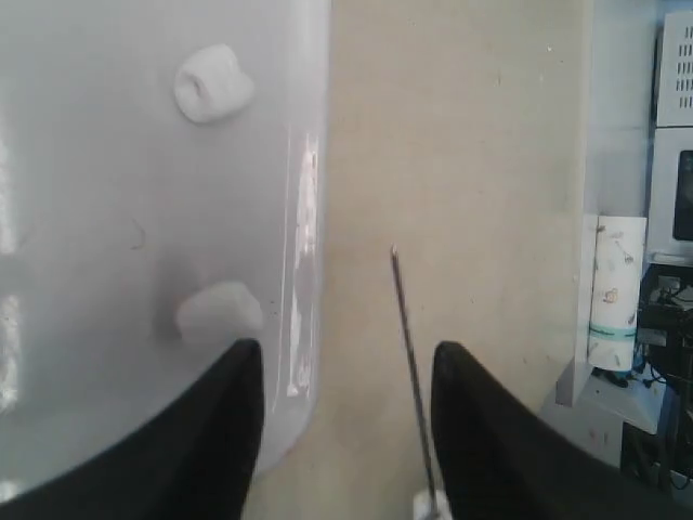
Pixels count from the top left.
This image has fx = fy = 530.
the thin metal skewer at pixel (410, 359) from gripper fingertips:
24.9 centimeters.
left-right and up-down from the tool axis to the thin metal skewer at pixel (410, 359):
Right by 4.3 centimeters; down by 13.2 centimeters.
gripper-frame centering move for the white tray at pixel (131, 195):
Left by 7.4 centimeters; up by 2.1 centimeters.
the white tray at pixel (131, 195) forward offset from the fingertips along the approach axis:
7.3 centimeters.
